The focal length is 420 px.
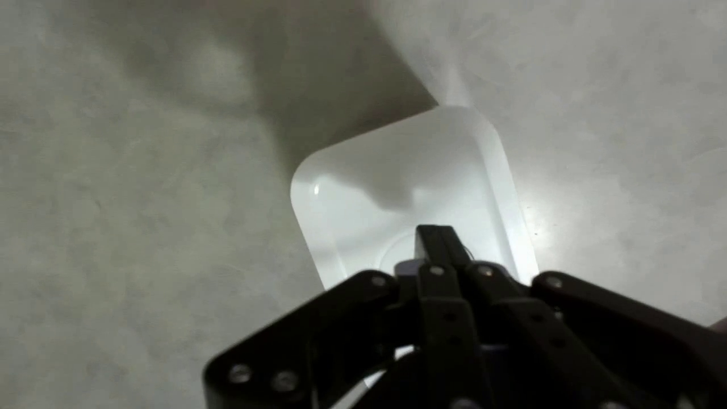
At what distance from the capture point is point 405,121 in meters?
0.199

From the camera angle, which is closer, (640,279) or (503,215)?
(503,215)

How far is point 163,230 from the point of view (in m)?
0.411

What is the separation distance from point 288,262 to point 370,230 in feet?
0.696

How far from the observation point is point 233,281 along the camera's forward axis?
42.0 cm

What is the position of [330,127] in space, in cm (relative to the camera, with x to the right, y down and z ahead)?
(-2.9, -6.9, 36.6)

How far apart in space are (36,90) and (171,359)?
0.297m

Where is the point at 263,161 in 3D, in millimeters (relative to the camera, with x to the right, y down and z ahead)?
(-92, -42, 381)

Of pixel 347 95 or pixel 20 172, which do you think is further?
pixel 20 172

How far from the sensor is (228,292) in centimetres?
42.4

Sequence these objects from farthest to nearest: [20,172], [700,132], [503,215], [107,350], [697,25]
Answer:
[107,350]
[20,172]
[700,132]
[697,25]
[503,215]

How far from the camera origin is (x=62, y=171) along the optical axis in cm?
40.3

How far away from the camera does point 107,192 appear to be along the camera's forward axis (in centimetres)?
40.5

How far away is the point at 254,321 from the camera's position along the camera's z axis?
43.0 centimetres

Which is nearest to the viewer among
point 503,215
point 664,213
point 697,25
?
point 503,215

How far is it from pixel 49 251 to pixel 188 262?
148 millimetres

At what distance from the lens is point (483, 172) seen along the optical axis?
0.198 metres

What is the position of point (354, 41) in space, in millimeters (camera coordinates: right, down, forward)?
(-8, -136, 342)

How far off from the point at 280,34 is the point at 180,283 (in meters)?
0.263

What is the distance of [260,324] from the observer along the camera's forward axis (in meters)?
0.431

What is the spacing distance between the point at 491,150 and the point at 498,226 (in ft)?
0.125

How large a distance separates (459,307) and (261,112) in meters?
0.310

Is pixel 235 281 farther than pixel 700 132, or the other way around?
pixel 235 281
